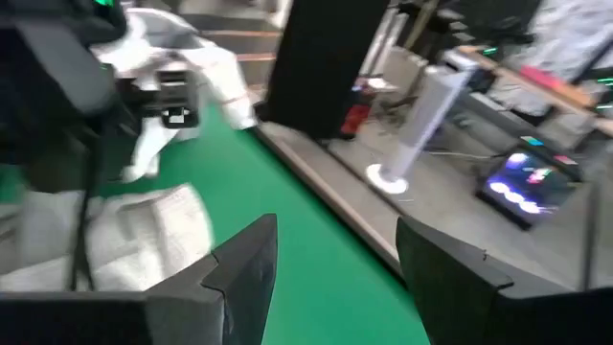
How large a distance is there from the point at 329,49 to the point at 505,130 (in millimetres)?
1656

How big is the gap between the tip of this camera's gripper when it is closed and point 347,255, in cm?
36.0

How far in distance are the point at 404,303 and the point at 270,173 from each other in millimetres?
288

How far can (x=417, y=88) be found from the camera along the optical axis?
3234 mm

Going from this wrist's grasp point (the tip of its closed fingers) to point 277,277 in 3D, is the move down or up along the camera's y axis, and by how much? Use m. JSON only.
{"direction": "down", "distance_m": 0.112}

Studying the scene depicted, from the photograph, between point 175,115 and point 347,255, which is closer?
point 175,115

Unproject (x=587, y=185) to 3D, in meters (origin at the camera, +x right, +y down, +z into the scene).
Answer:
(3.023, 0.135, 3.361)

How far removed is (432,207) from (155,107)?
6.928 ft

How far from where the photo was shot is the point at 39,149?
15.9 centimetres

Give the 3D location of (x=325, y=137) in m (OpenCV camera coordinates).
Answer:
(0.101, -0.260, 2.270)

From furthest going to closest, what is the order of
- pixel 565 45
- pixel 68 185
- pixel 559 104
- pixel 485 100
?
pixel 565 45 → pixel 485 100 → pixel 559 104 → pixel 68 185

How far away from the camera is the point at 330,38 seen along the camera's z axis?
1.803 metres

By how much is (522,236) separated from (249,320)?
2.664 m

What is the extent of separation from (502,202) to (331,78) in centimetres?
160.7

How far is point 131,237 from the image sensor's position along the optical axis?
1.088ft

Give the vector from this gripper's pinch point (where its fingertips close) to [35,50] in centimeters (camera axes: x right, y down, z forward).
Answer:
(-14.6, -7.9, 4.2)

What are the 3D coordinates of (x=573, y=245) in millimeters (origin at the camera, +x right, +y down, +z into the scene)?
(1981, 550, 2323)

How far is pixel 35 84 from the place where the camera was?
152 millimetres

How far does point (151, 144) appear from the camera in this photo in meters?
0.396

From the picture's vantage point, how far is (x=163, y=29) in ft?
1.659

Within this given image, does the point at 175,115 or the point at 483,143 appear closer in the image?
the point at 175,115

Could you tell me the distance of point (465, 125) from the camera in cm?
292.4

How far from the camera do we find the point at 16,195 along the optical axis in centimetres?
35.4

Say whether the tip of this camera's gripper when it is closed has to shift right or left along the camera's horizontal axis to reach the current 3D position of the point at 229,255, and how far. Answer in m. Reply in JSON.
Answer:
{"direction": "left", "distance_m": 0.030}

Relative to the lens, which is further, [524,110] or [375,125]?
[524,110]

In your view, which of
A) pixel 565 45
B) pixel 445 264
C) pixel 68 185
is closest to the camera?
pixel 445 264

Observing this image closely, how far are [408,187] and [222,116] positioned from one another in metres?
1.852
